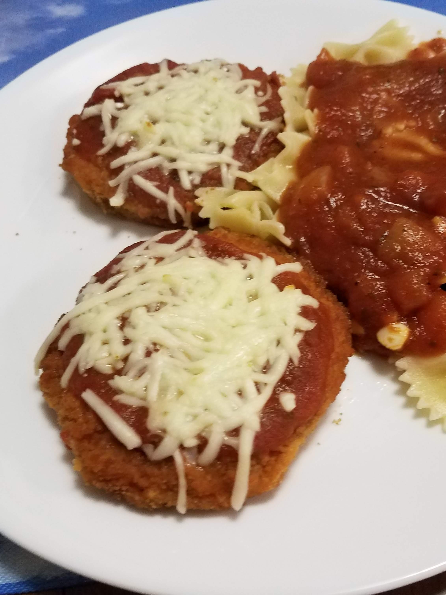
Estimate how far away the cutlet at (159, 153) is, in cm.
24.0
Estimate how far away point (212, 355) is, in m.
0.174
